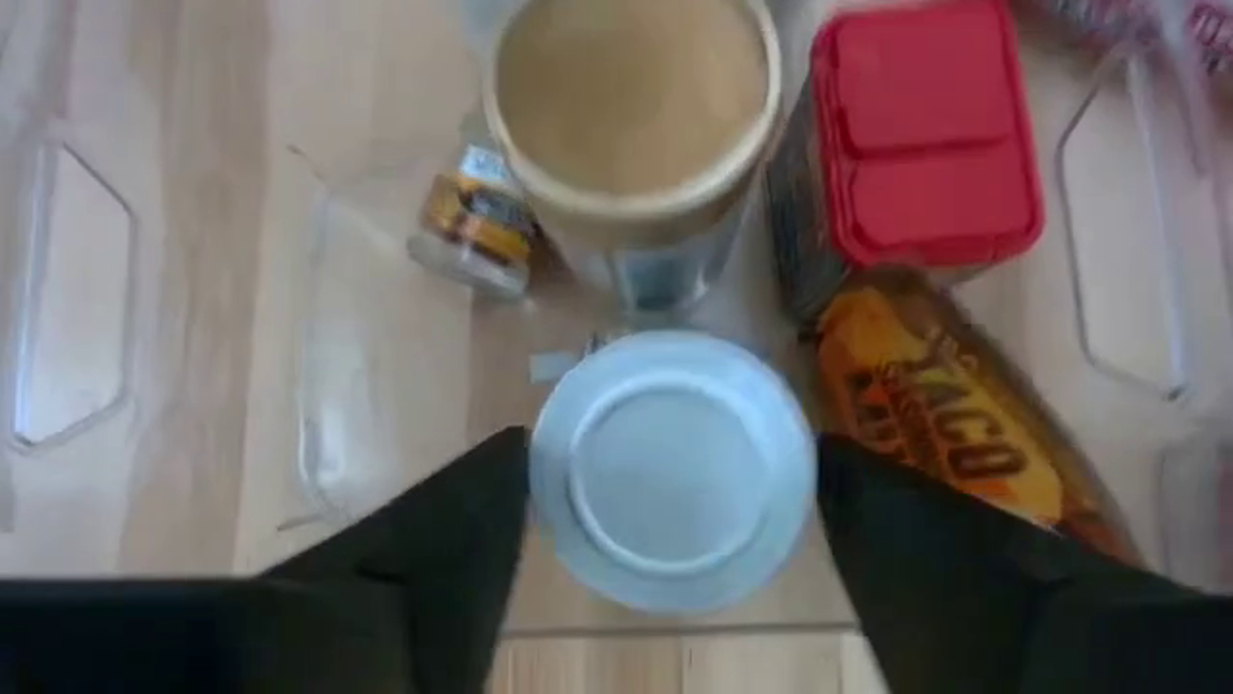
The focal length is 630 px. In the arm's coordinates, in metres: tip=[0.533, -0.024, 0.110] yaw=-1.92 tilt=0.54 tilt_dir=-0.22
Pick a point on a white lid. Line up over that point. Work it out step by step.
White lid: at (675, 471)
Where the gripper would land: (678, 457)
Offset right in the picture ≈ 0.000 m
Offset up in the picture ≈ -0.002 m
Picture right, in the arm's axes = (cos(yaw), sin(yaw)) = (cos(-1.92), sin(-1.92)) = (-0.342, -0.940)
Picture up, in the arm's axes = (-sin(yaw), cos(yaw)) = (0.940, -0.342)
Move = offset right * picture right + offset up * picture up = 0.000 * (-0.342, -0.940) + (-0.002) * (0.940, -0.342) = (-0.002, 0.001) m
Target = tip + move = (0.533, -0.024) + (-0.002, 0.001) = (0.531, -0.023) m
Distance to move = sqrt((-0.002)^2 + 0.001^2) = 0.002 m
Lined up before moving (within 0.02 m)? 0.002 < 0.02, so yes
